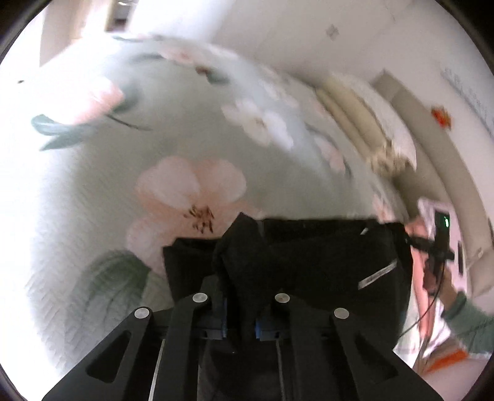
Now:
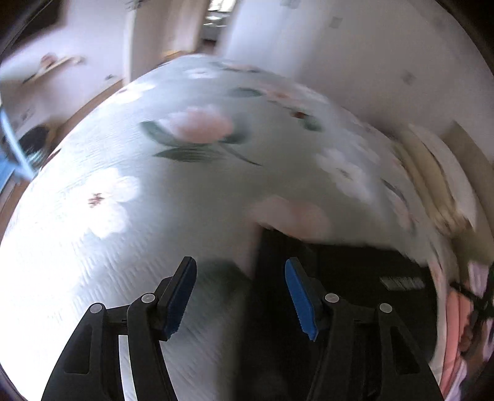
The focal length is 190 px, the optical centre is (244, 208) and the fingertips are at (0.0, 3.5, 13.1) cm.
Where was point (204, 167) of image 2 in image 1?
[89, 147]
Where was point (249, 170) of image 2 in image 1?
[141, 137]
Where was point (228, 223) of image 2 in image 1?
[116, 203]
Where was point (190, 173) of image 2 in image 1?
[74, 158]
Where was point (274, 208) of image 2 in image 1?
[171, 173]
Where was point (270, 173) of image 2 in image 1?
[165, 135]
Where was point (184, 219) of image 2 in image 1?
[69, 214]
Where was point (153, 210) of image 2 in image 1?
[39, 214]
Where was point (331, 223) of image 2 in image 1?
[247, 179]
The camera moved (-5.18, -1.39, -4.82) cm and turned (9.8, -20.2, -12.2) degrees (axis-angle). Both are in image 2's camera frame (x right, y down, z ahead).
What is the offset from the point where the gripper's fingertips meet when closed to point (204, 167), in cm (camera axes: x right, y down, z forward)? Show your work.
Same point in image 1: (89, 147)
Lens distortion: too large to triangulate
Depth: about 31.6 cm
Right of the camera: about -6.9 cm
Down from the camera: about -7.1 cm
Offset = (right, down, depth) - fingertips = (-6.9, -7.1, 31.6) - (0.0, 3.5, 13.1) = (-6.9, -10.6, 18.5) cm
If I closed now, would that point be between the fingertips? no
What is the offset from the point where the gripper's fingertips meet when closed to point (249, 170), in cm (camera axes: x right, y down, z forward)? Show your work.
Same point in image 1: (141, 137)
Lens distortion: too large to triangulate
Depth: about 34.6 cm
Right of the camera: about 0.9 cm
Down from the camera: about -7.1 cm
Offset = (right, down, depth) - fingertips = (0.9, -7.1, 34.6) - (0.0, 3.5, 13.1) = (0.9, -10.6, 21.5) cm
If I closed now, would that point be between the fingertips? no
